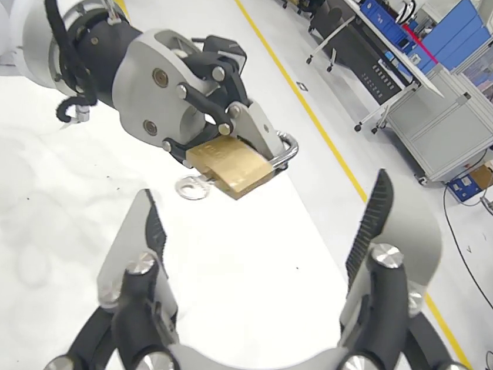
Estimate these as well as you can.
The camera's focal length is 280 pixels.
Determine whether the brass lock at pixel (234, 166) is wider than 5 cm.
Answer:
No
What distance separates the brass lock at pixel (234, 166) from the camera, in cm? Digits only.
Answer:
17.4
